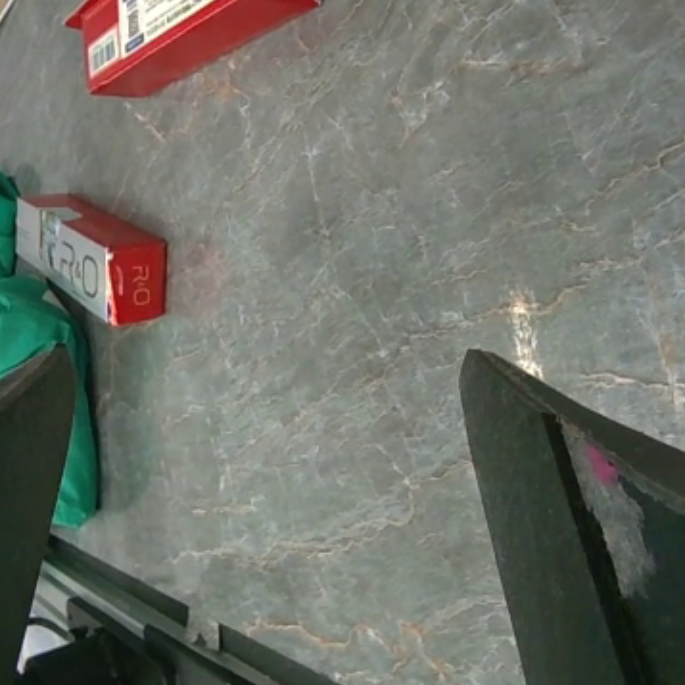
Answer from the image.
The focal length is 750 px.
Drag the red toothpaste carton seen at (102,259) horizontally toward the nearest side edge of the frame. Which of its sides is at the front, right or left?
Answer:
left
After a pan to centre the green cloth seen at (4,323) that stops halfway, on which side of centre does the green cloth seen at (4,323) remain, left or right?
Answer:
left
